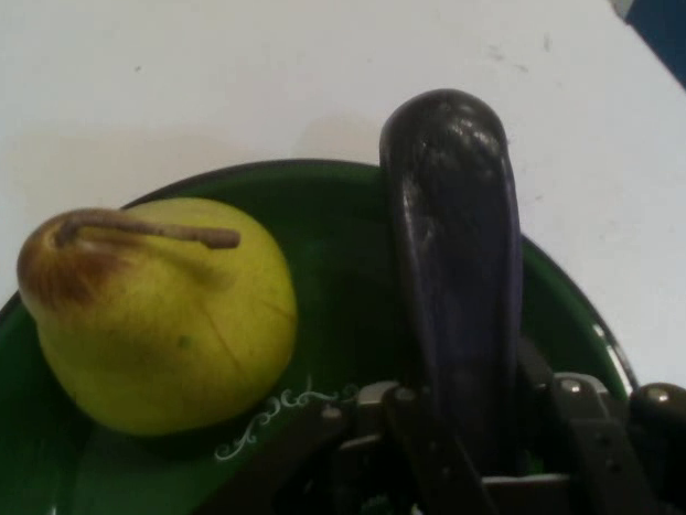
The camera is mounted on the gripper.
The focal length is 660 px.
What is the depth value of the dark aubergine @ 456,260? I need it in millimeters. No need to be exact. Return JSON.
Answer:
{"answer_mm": 165}
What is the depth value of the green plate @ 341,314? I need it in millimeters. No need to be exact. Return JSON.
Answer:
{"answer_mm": 252}
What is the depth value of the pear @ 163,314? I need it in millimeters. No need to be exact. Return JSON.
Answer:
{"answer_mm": 176}
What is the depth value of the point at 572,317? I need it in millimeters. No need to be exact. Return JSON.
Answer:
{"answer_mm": 228}
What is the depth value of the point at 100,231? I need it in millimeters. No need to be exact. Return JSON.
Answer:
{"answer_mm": 166}
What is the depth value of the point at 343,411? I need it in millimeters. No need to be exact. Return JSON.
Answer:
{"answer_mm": 135}
